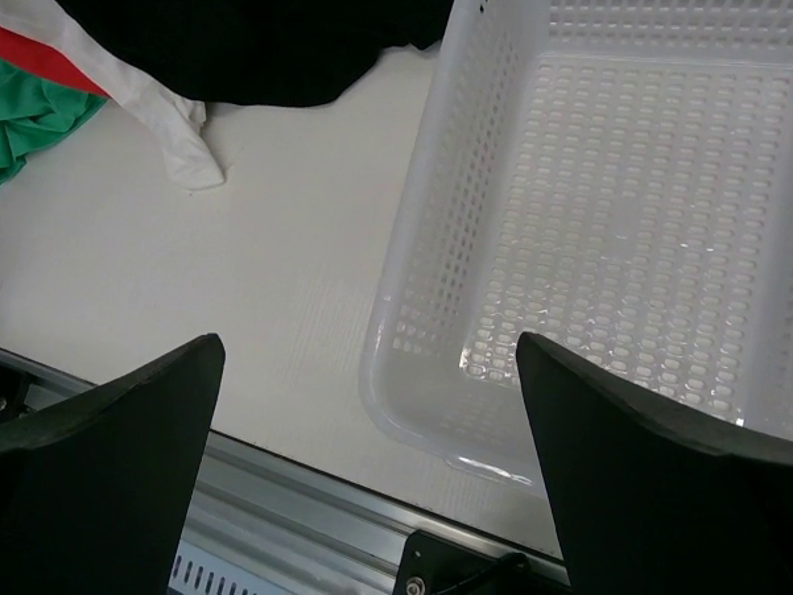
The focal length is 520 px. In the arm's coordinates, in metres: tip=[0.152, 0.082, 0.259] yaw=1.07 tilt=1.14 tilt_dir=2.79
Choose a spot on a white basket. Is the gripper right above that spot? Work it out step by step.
White basket: at (598, 202)
Spot straight below the gripper: (474, 382)
Offset right in the picture ≈ 0.097 m
Offset up in the picture ≈ 0.128 m
Picture right, in the arm's axes = (cos(yaw), sin(yaw)) = (cos(1.07), sin(1.07)) = (0.480, 0.877)
Picture up, in the arm's axes = (-sin(yaw), cos(yaw)) = (-0.877, 0.480)
Move = offset right × picture right + offset up × picture up = 0.097 × (0.480, 0.877) + 0.128 × (-0.877, 0.480) = (-0.066, 0.147) m
Target = tip + move = (0.152, 0.082) + (-0.066, 0.147) = (0.086, 0.229) m
Distance to move = √((-0.066)² + 0.147²) = 0.161 m
Lined up (within 0.02 m)? 0.161 ≥ 0.02, so no
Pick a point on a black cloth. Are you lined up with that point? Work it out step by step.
Black cloth: at (243, 33)
Spot straight below the gripper: (474, 382)
Offset right in the picture ≈ -0.188 m
Offset up in the picture ≈ 0.312 m
Picture right, in the arm's axes = (cos(yaw), sin(yaw)) = (cos(1.07), sin(1.07)) = (0.480, 0.877)
Picture up, in the arm's axes = (-sin(yaw), cos(yaw)) = (-0.877, 0.480)
Move = offset right × picture right + offset up × picture up = -0.188 × (0.480, 0.877) + 0.312 × (-0.877, 0.480) = (-0.364, -0.015) m
Target = tip + move = (0.152, 0.082) + (-0.364, -0.015) = (-0.212, 0.067) m
Distance to move = √((-0.364)² + (-0.015)²) = 0.364 m
Lined up (within 0.02 m)? 0.364 ≥ 0.02, so no
